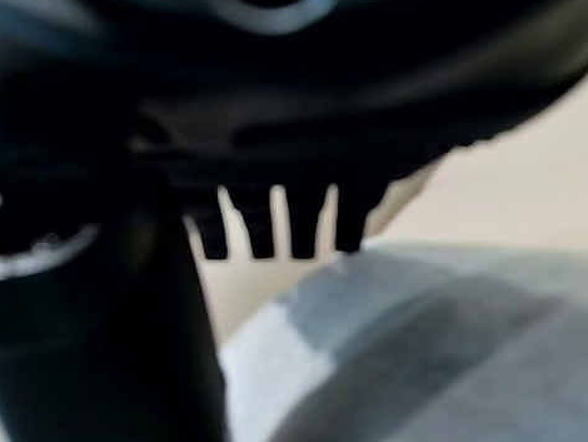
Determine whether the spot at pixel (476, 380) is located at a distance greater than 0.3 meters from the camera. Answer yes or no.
No
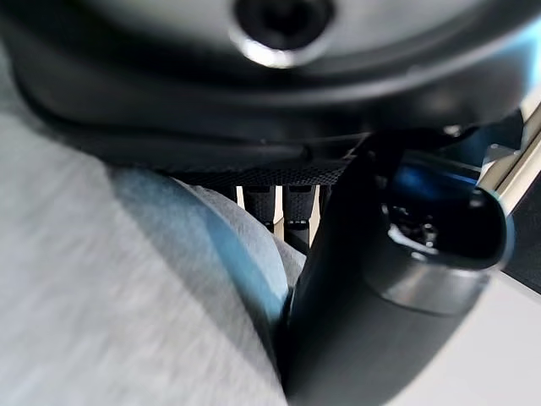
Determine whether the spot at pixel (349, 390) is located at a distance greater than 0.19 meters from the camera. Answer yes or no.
No
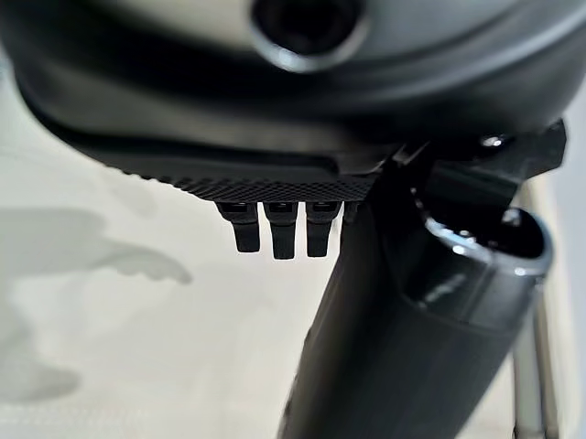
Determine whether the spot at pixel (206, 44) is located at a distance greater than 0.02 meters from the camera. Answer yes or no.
Yes
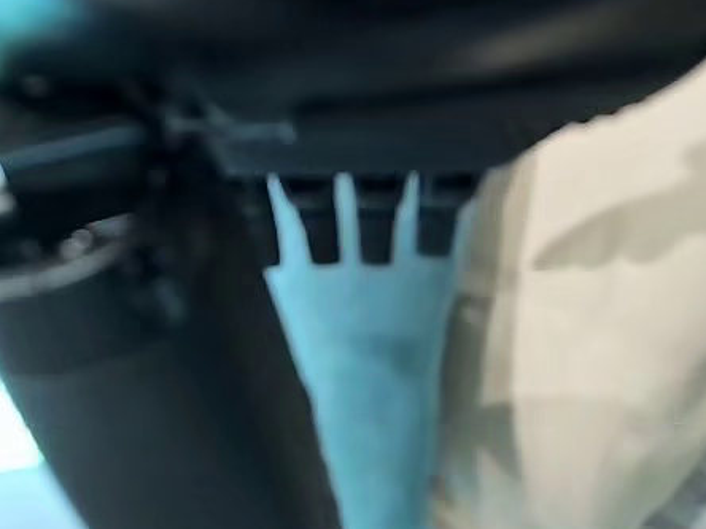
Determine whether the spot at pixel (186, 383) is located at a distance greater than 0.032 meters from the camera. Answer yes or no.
Yes
